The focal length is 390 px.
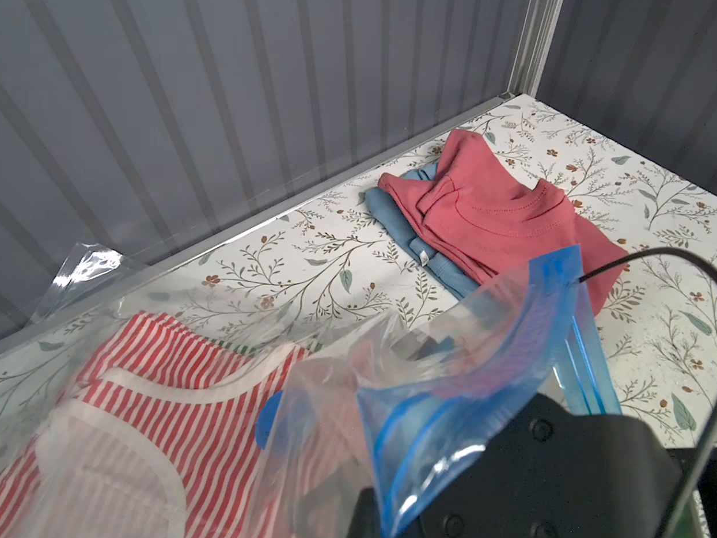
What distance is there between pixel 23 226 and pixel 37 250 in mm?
28

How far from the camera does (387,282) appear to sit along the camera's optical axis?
1.444 feet

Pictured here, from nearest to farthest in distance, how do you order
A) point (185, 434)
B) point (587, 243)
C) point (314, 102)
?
point (185, 434), point (587, 243), point (314, 102)

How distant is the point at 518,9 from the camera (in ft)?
2.02

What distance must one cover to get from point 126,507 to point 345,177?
1.398 ft

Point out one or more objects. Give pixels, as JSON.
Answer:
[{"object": "bag", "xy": [325, 386]}]

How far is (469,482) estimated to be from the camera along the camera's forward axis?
0.355ft

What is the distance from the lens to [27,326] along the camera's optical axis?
428 mm

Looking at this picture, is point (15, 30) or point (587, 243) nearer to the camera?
point (15, 30)

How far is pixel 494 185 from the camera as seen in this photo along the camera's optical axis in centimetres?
48.2

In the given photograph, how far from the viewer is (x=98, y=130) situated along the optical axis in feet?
1.27

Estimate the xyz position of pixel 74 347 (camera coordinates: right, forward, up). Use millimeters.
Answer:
(-284, 403, -75)

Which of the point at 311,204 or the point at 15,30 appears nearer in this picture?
the point at 15,30

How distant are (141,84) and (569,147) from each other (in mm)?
557

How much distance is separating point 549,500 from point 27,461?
372mm

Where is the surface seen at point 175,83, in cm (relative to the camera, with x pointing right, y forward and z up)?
(-17.8, 40.0, 16.9)

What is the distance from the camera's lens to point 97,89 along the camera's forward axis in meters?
0.37

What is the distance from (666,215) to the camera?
483 mm
